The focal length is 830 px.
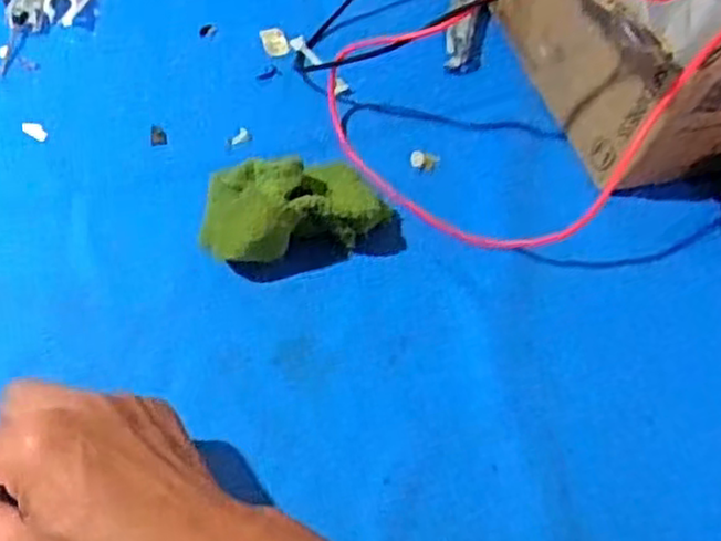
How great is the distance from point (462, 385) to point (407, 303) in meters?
0.057

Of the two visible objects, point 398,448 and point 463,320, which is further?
point 463,320

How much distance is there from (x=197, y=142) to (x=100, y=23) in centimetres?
12.3

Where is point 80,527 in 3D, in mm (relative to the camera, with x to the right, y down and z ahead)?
(-103, 94, 292)

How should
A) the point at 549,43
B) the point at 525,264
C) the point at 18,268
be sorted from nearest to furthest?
the point at 18,268
the point at 525,264
the point at 549,43

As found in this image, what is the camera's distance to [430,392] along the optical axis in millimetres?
438

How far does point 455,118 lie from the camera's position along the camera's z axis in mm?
547

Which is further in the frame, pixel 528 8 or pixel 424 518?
pixel 528 8

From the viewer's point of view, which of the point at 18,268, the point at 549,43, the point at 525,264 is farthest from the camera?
the point at 549,43

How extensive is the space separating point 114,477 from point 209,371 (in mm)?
124

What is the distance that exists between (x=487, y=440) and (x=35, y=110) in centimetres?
32.7

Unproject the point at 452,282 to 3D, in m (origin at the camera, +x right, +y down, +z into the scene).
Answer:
(0.050, 0.007, 0.478)

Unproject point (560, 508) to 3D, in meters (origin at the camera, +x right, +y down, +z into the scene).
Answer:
(0.093, 0.113, 0.409)

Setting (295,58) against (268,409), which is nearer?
(268,409)

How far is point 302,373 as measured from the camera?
0.432 meters

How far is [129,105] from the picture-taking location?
1.668 ft

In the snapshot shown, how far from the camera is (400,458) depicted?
16.20 inches

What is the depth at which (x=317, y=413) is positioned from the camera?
1.379ft

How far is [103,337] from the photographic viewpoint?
425 millimetres

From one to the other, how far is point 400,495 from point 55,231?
0.780ft

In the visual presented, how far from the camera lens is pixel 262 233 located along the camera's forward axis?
0.445m

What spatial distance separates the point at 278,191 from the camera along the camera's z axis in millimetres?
443

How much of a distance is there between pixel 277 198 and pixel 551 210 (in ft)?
0.551
